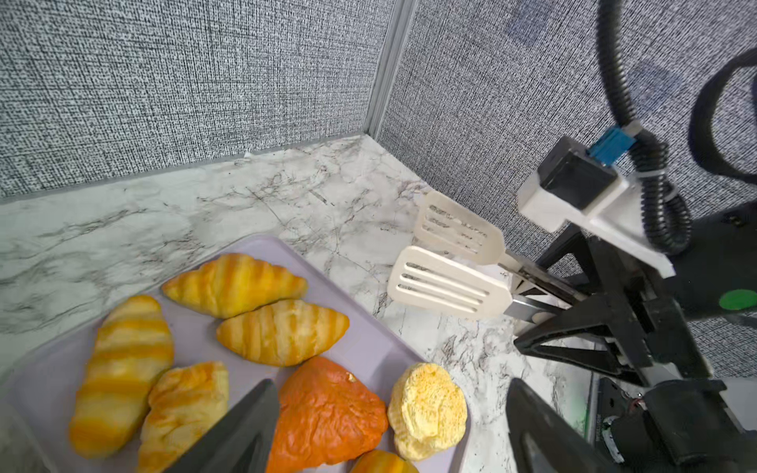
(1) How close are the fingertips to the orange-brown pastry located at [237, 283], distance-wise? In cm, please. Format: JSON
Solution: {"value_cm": 26.3}
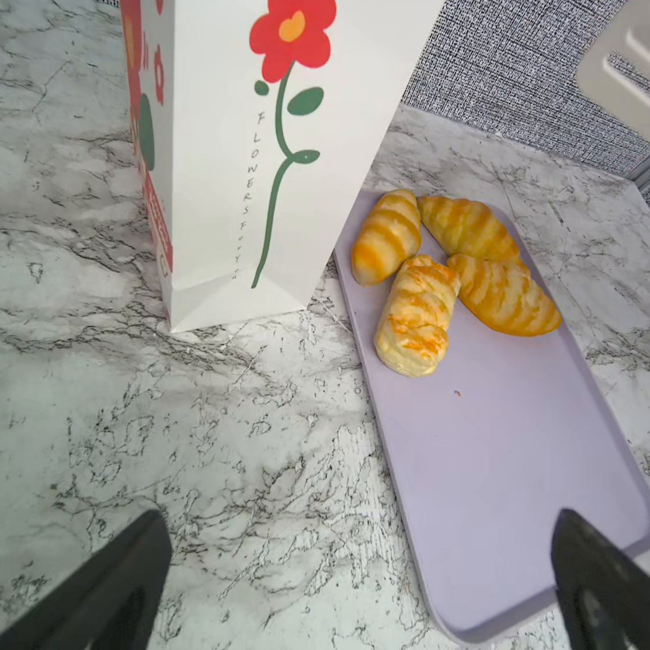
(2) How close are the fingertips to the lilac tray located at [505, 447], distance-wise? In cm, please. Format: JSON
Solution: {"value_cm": 29.5}
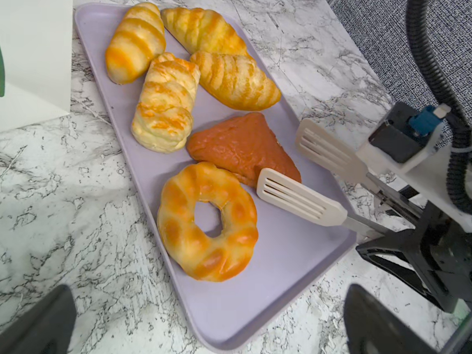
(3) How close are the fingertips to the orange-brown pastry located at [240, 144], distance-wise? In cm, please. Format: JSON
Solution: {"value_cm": 22.2}
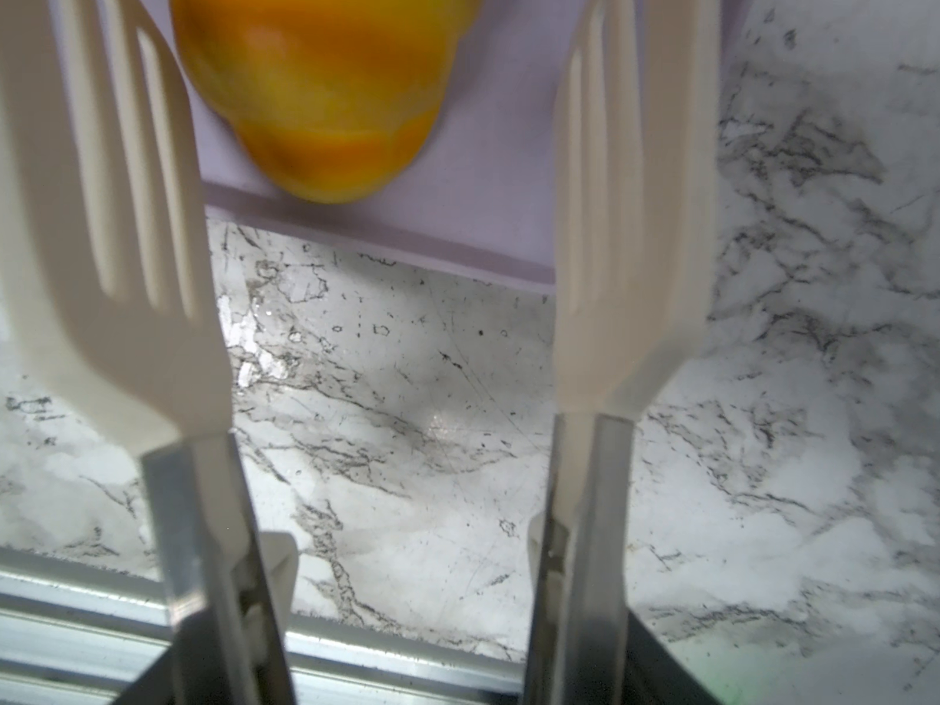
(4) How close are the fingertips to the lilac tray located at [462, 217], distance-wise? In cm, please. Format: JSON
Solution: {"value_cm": 8.8}
